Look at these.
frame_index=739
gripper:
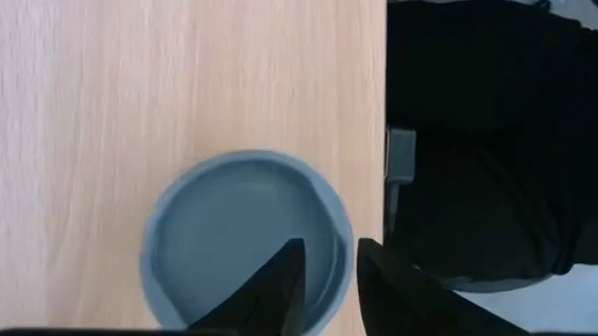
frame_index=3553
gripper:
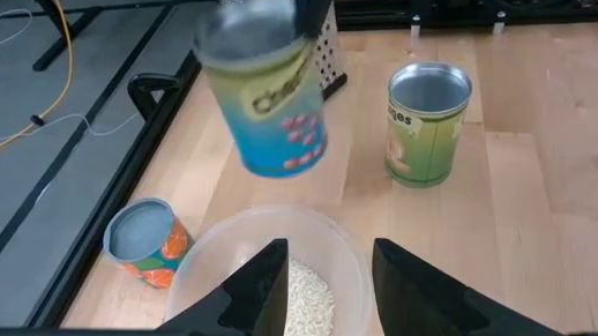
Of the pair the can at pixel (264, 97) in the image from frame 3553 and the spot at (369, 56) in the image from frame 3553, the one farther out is the spot at (369, 56) in the image from frame 3553.
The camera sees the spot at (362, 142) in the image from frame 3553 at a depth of 16.7 in.
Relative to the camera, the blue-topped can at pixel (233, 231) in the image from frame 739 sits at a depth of 5.0 in.
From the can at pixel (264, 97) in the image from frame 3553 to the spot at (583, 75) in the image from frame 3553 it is 16.4 in.
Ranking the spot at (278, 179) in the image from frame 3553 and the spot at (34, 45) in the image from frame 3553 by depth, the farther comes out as the spot at (34, 45) in the image from frame 3553.
